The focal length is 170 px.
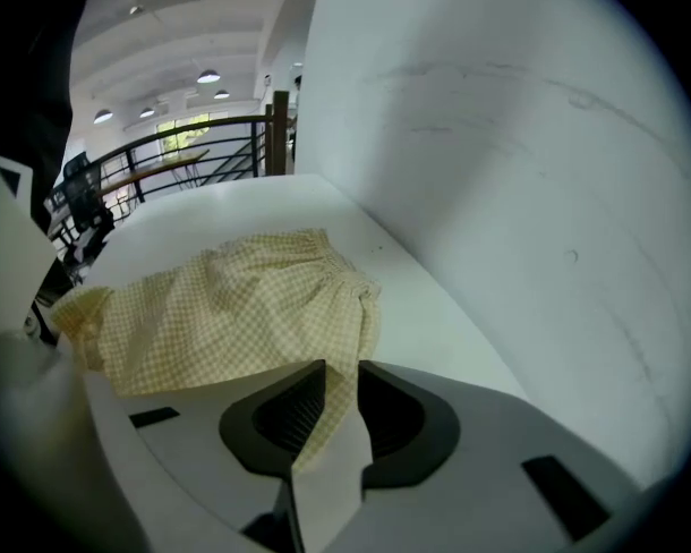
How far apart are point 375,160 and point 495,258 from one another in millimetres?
282

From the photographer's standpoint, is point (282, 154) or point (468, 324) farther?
point (282, 154)

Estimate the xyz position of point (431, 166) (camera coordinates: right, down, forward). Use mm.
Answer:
(124, -161, 208)

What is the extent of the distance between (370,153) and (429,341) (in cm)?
35.8

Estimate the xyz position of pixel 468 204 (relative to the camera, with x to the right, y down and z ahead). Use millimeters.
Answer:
(155, -91, 179)

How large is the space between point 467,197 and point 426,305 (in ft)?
0.484

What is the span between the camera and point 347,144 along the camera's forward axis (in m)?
0.373

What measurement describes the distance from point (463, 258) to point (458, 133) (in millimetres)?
166

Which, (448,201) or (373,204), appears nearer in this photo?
(448,201)

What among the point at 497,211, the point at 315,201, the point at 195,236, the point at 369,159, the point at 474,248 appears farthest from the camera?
the point at 315,201

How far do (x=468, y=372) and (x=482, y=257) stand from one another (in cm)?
13.6

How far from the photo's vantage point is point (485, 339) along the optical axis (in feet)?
0.573

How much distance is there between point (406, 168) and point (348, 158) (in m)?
0.205

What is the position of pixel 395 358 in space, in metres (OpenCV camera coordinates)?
(0.049, 0.079, 0.153)

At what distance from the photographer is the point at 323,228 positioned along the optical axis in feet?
0.964

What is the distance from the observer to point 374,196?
339 mm

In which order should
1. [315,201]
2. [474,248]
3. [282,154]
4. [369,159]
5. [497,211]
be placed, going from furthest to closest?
[282,154] → [315,201] → [369,159] → [474,248] → [497,211]

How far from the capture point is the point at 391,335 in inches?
6.69

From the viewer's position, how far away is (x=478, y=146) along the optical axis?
14.1 centimetres

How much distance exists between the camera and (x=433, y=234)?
24.0 cm

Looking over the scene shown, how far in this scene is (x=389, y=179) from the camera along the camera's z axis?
290 mm

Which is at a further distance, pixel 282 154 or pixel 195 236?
pixel 282 154

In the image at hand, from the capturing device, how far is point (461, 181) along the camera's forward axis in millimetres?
178
